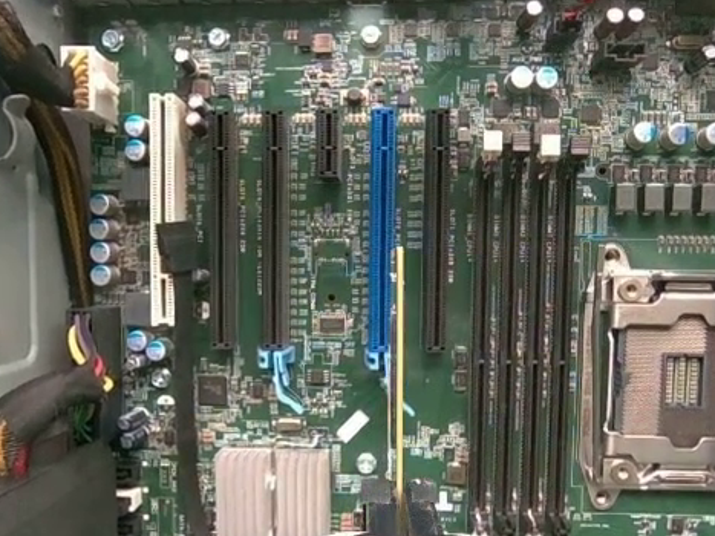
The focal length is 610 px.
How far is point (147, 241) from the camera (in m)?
0.239
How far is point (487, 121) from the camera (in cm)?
23.1
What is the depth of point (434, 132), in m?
0.223
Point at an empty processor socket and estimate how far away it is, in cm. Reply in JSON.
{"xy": [677, 380], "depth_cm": 23.3}
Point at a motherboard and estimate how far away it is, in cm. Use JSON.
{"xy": [331, 264], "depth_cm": 23.7}
